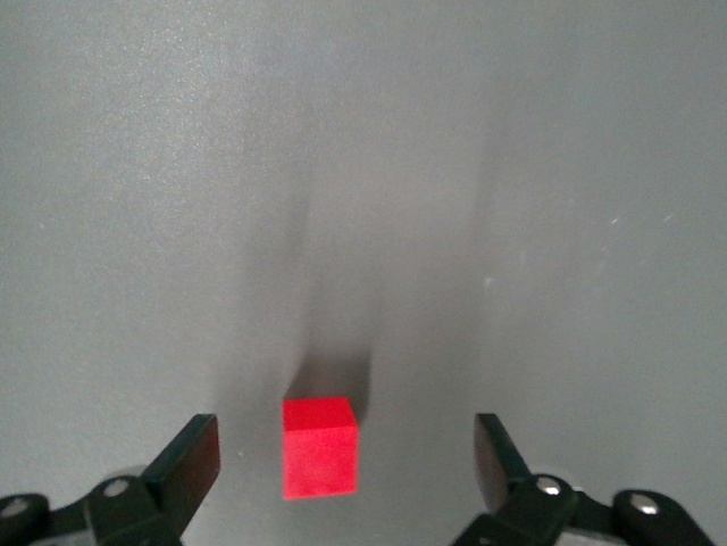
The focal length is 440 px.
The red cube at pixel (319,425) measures 1.3 inches across.
